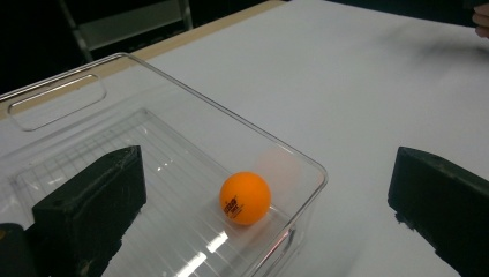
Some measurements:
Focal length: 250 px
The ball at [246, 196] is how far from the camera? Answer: 0.184 m
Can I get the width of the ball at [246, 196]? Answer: 0.039 m
